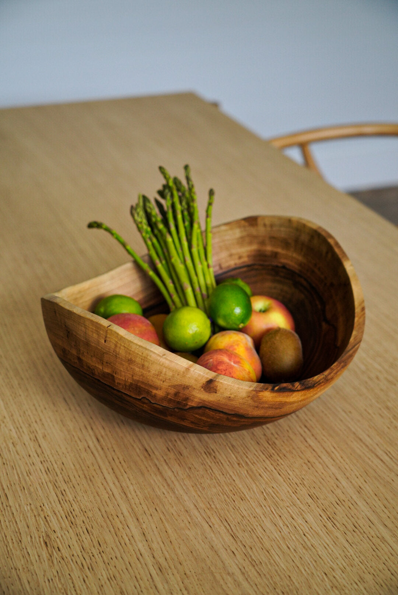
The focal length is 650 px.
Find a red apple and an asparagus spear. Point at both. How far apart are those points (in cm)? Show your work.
Red apple: pixel (267, 317), depth ~ 79.6 cm
Asparagus spear: pixel (137, 260), depth ~ 81.3 cm
Gap across the image ~ 17.6 cm
Depth gap = 81.3 - 79.6 = 1.7 cm
Straight-line distance = sqrt(gap across the image**2 + depth gap**2) = sqrt(17.6**2 + 1.7**2) = 17.7 cm
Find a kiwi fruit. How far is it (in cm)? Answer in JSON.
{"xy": [281, 355], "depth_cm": 74.0}
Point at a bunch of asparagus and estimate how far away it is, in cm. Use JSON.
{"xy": [174, 241], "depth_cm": 82.5}
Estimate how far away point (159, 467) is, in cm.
70.3
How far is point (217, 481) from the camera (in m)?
0.693
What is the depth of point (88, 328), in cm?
63.9
